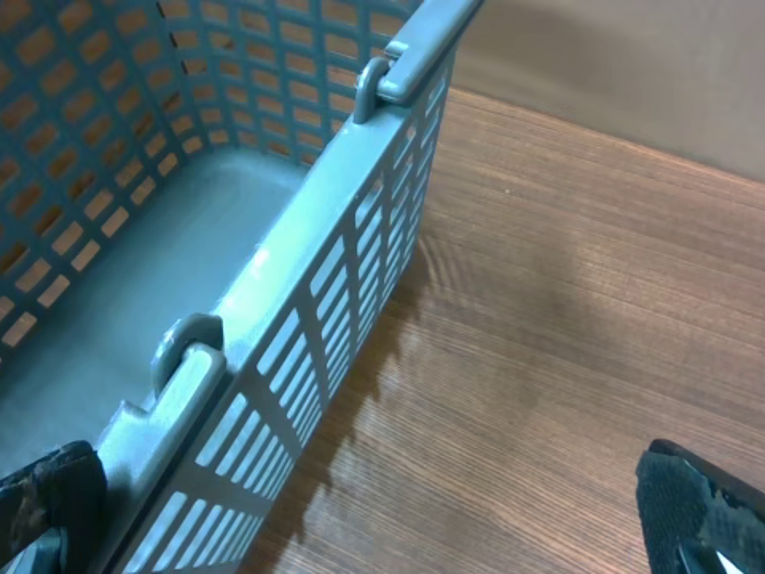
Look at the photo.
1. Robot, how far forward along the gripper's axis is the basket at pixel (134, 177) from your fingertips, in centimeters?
36.4
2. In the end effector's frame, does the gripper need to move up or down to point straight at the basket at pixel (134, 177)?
down
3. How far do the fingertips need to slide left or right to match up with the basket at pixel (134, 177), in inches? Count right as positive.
-8.1
